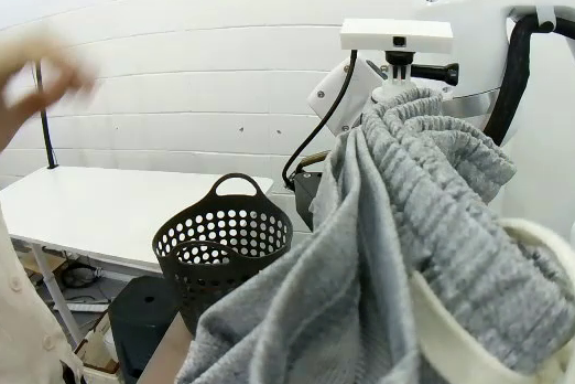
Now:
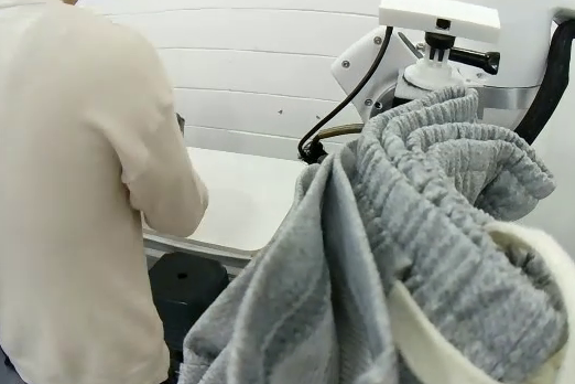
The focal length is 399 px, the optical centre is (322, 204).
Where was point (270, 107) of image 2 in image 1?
[230, 126]
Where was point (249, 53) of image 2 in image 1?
[205, 74]
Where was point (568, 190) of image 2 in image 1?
[540, 182]
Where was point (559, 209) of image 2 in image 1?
[532, 202]
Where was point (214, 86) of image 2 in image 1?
[174, 109]
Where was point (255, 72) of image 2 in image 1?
[212, 92]
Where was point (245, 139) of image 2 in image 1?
[208, 160]
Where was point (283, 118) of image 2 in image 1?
[245, 135]
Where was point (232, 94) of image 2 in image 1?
[193, 116]
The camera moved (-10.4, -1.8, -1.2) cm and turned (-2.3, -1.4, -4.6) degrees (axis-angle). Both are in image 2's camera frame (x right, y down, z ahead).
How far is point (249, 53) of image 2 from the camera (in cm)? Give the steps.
Same point in image 1: (205, 74)
Lens distortion: too large to triangulate
Depth ≈ 163.0 cm
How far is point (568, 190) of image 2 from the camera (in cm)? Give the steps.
Same point in image 1: (540, 182)
Lens distortion: too large to triangulate
Depth ≈ 157.3 cm
